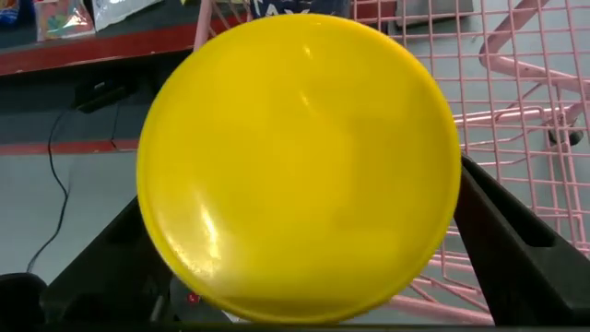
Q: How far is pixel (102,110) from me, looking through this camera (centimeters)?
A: 102.0cm
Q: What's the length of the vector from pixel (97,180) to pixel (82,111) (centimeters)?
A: 24.4cm
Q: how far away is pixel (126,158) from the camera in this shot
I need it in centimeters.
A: 105.7cm
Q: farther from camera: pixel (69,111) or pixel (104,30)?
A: Pixel (69,111)
